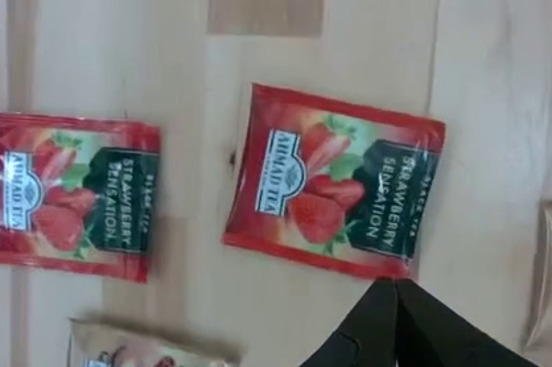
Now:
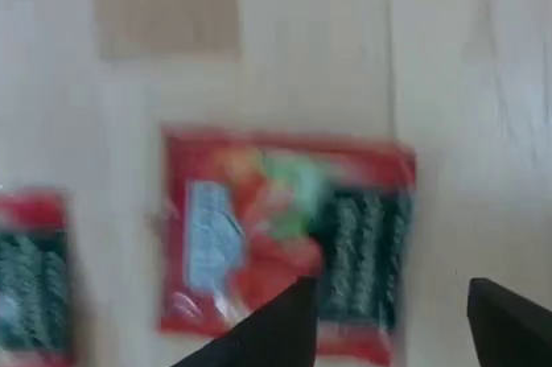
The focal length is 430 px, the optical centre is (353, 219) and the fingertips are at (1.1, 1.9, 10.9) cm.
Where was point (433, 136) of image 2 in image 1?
[458, 117]
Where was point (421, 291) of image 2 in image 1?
[435, 235]
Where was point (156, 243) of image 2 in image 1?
[233, 175]
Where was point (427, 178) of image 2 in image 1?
[448, 148]
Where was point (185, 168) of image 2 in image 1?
[267, 118]
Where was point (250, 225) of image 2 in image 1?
[313, 168]
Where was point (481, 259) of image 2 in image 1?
[483, 214]
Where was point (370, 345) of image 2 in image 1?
[392, 270]
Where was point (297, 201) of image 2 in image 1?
[352, 154]
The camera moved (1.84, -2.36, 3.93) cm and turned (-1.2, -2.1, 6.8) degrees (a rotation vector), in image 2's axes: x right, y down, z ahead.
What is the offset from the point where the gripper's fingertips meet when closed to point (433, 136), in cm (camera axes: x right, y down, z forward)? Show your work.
Match in image 1: (458, 117)
Lens distortion: small
With the camera's turn undone = (458, 117) rotated by (1.2, 2.1, -6.8) degrees = (462, 94)
Shift in y = 94 - 136 = -42 px
Pixels from centre = 94 - 219 = -125 px
Depth = (focal length × move down - pixels from centre × move ahead) / shift = (430 × (-2.36) - (-125) × 3.93) / (-42) = (-1014.8 - (-491.25)) / (-42) = -523.55 / (-42) = 12.5 cm
Right of the camera = (x - centre x) × depth / focal length = (433 - 353) × 12.5 / 430 = 2.3 cm
Down from the camera = (y - centre y) × depth / focal length = (136 - 219) × 12.5 / 430 = -2.4 cm
Offset = (right, down, depth) - fingertips = (2.3, -2.4, 12.5) - (1.1, 1.9, 10.9) = (1.2, -4.3, 1.6) cm
Between the fingers? no
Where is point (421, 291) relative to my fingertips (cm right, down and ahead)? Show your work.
Match in image 1: (435, 235)
Lens distortion: small
With the camera's turn undone = (435, 235) rotated by (1.2, 2.1, -6.8) degrees = (452, 215)
Shift in y = 215 - 291 = -76 px
Pixels from centre = 215 - 219 = -4 px
Depth = (focal length × move down - pixels from centre × move ahead) / shift = (430 × (-2.36) - (-4) × 3.93) / (-76) = (-1014.8 - (-15.72)) / (-76) = -999.08 / (-76) = 13.1 cm
Right of the camera = (x - centre x) × depth / focal length = (421 - 353) × 13.1 / 430 = 2.1 cm
Down from the camera = (y - centre y) × depth / focal length = (291 - 219) × 13.1 / 430 = 2.2 cm
Offset = (right, down, depth) - fingertips = (2.1, 2.2, 13.1) - (1.1, 1.9, 10.9) = (1.0, 0.3, 2.2) cm
Between the fingers? no
